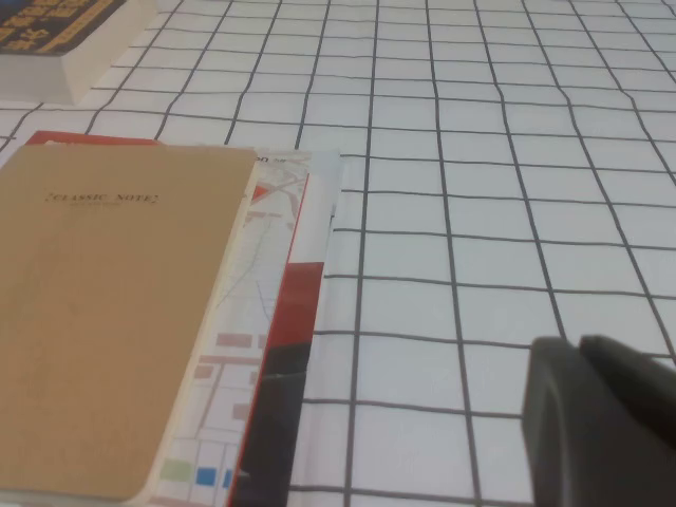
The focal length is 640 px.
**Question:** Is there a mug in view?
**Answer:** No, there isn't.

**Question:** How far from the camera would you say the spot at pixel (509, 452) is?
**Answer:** 9.6 inches

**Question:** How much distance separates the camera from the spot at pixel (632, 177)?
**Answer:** 15.3 inches

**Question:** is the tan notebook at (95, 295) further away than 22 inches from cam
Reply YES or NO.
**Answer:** NO

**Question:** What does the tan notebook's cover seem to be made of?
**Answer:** Cardboard or thick paper

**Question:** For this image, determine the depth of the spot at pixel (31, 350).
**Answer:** 10.1 inches

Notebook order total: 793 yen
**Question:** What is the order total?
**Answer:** The notebook order total is 793 yen.

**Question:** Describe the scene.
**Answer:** A tan notebook lies on top of a red, white and black printed item at the left of a white surface marked with a dark grid. Part of a thick book or box with a dark, yellow-lettered top shows at the top left. A blurry dark shape, probably part of the gripper, is at the lower right.

